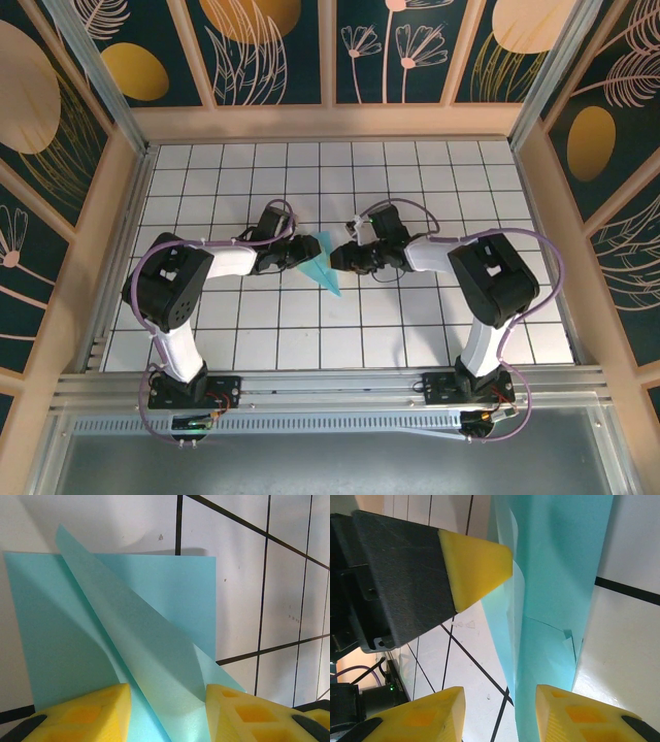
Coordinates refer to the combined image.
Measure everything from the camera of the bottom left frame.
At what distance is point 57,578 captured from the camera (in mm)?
74

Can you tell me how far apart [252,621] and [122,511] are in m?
0.129

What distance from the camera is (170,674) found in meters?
0.090

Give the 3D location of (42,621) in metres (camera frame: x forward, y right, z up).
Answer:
(0.072, -0.043, -0.001)

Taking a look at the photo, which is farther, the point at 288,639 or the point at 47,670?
the point at 288,639

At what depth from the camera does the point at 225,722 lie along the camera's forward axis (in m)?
0.067

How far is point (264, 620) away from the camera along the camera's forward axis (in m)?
0.178

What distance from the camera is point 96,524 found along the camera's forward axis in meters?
0.081

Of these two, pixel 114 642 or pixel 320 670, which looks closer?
pixel 114 642

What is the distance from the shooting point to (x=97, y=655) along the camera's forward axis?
3.37 inches

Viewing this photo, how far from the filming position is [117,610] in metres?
0.080

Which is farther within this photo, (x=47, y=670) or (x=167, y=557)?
(x=167, y=557)

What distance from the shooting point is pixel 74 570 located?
0.247ft

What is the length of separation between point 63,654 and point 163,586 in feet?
0.182

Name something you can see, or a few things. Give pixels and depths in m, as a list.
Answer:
- paper plane (154,623): 0.086 m

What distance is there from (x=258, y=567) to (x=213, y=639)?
0.076 metres

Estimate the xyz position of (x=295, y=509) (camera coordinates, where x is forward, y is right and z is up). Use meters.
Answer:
(0.201, 0.131, 0.110)

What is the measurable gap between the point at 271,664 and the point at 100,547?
18.6cm
